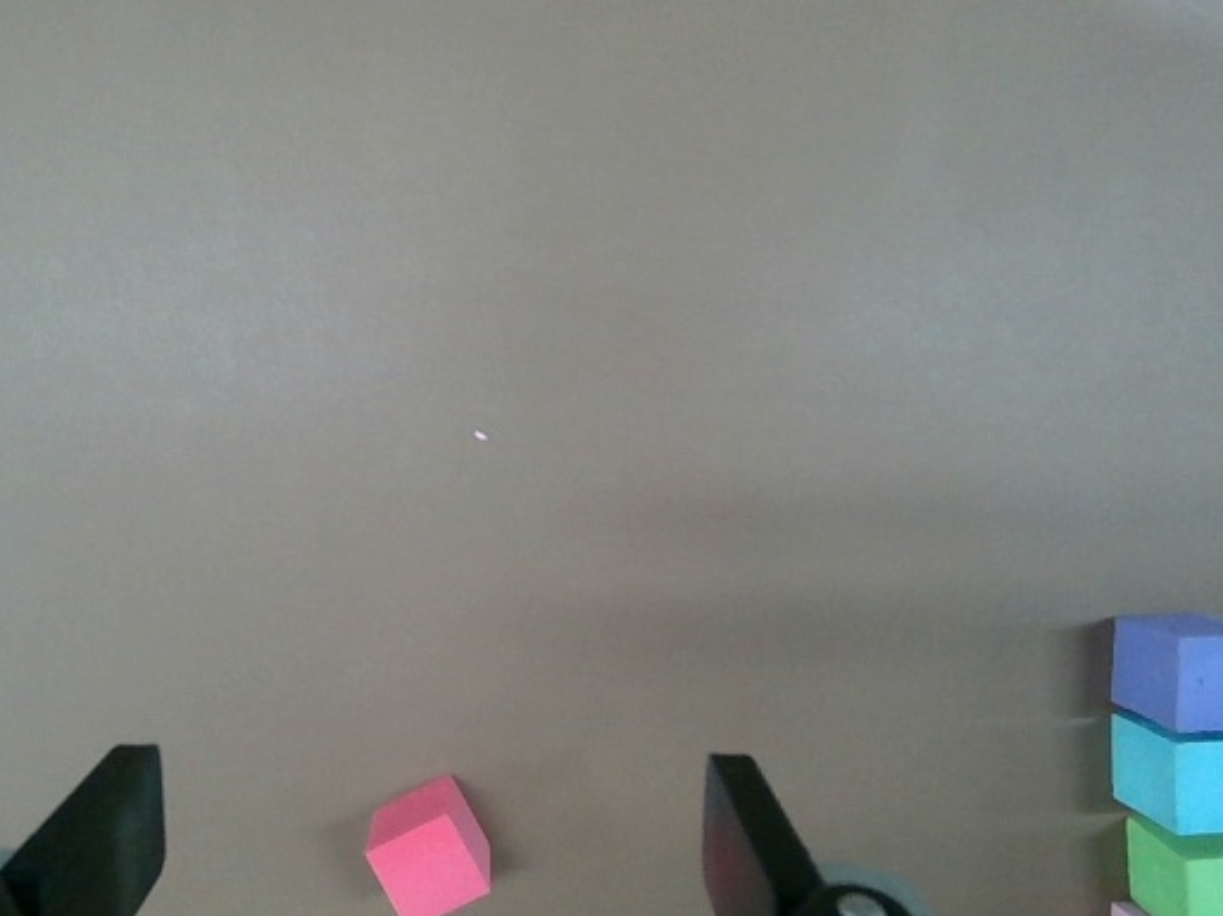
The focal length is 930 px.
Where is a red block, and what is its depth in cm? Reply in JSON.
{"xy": [427, 855], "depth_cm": 58.3}
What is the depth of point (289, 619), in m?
0.631
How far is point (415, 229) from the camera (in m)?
0.615
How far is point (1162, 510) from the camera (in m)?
0.636
